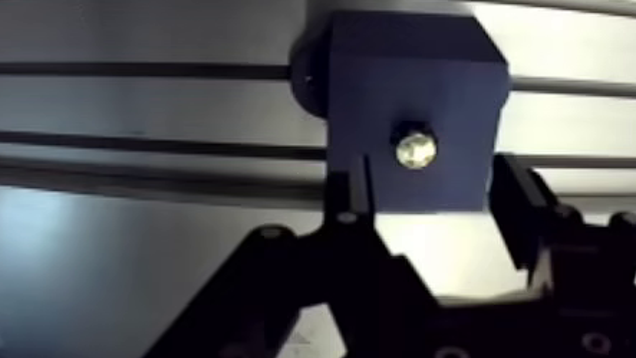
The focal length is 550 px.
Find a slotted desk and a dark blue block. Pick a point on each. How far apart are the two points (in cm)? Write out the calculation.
Slotted desk: at (89, 32), depth: about 29.2 cm
Dark blue block: at (412, 74), depth: about 22.4 cm
Gap in the image plane: about 17.6 cm
Depth gap = 29.2 - 22.4 = 6.8 cm
Total distance = sqrt(gap in the image plane^2 + depth gap^2) = sqrt(17.6^2 + 6.8^2) = 18.9 cm
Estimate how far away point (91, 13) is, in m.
0.287
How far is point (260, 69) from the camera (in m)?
0.305
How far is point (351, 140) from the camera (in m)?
0.237
